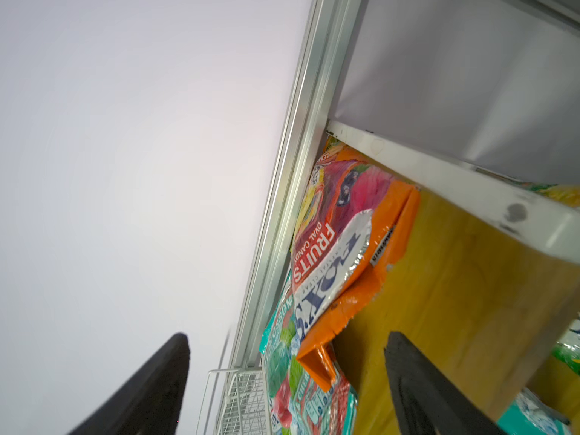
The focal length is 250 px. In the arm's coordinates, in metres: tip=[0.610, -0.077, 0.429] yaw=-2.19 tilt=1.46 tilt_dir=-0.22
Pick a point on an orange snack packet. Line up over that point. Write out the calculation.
Orange snack packet: pixel (345, 233)
Spot straight below the gripper: (454, 355)
Gap right in the picture ≈ -0.011 m
Gap up in the picture ≈ 0.061 m
Picture right, in the arm's axes = (cos(yaw), sin(yaw)) = (cos(-2.19), sin(-2.19)) = (-0.580, -0.814)
Picture up, in the arm's axes = (-sin(yaw), cos(yaw)) = (0.814, -0.580)
Move = gap right × picture right + gap up × picture up = -0.011 × (-0.580, -0.814) + 0.061 × (0.814, -0.580) = (0.056, -0.026) m
Goal = tip + move = (0.610, -0.077) + (0.056, -0.026) = (0.666, -0.103) m
Distance to move = √(0.056² + (-0.026)²) = 0.062 m
Lined up to begin with (within 0.02 m)? 0.062 ≥ 0.02, so no
